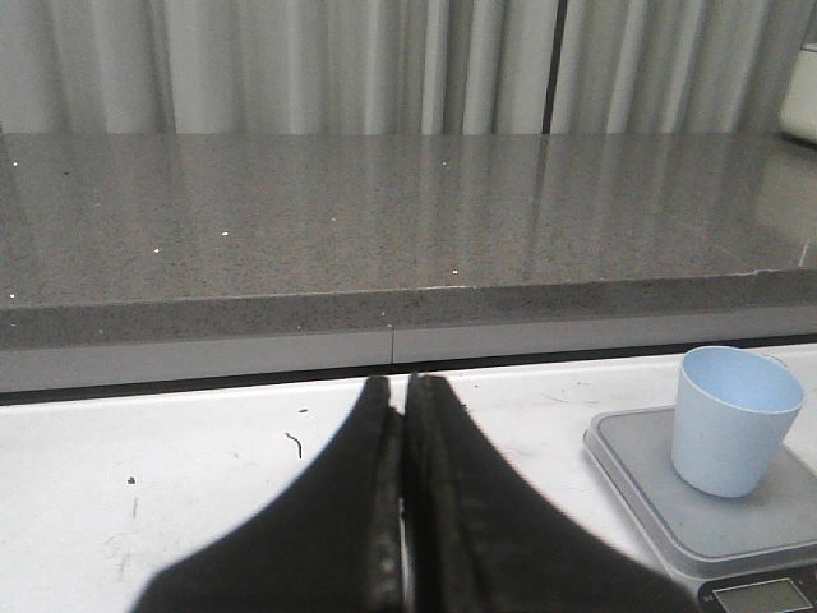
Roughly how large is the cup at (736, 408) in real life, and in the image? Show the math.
True size ≈ 10.0 cm
Edges: (720, 494), (748, 351)
Size in the image = √((748 − 720)² + (494 − 351)²) = 146 px
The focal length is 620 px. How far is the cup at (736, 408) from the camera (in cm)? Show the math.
Depth = focal length × true size / size in the image = 620 × 10.0 / 146 = 42.5 cm
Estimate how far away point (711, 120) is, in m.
1.271
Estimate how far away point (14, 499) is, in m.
0.456
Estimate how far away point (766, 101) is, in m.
1.258
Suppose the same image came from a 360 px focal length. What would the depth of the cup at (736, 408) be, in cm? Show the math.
Depth = focal length × true size / size in the image = 360 × 10.0 / 146 = 24.7 cm
